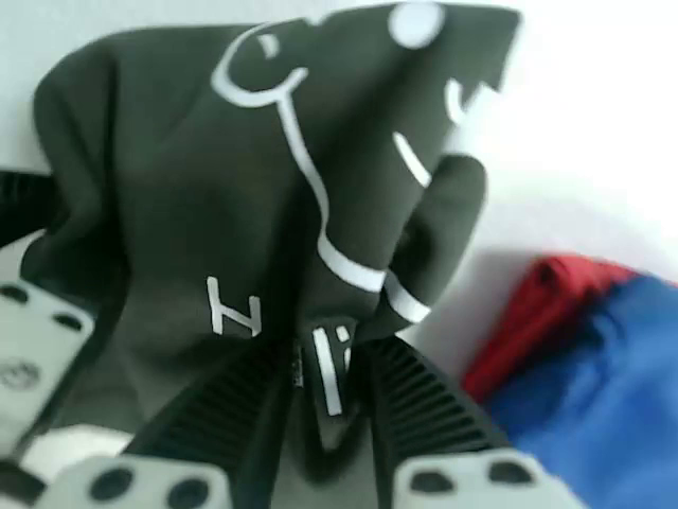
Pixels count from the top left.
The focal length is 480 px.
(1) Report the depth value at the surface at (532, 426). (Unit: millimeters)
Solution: roughly 150 millimeters
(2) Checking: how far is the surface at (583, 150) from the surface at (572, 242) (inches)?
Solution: roughly 1.4 inches
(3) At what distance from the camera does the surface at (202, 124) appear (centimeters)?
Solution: roughly 11.7 centimeters
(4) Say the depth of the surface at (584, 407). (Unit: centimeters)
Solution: roughly 14.8 centimeters
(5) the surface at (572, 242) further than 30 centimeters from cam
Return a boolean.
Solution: false
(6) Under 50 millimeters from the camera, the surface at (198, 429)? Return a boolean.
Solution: false
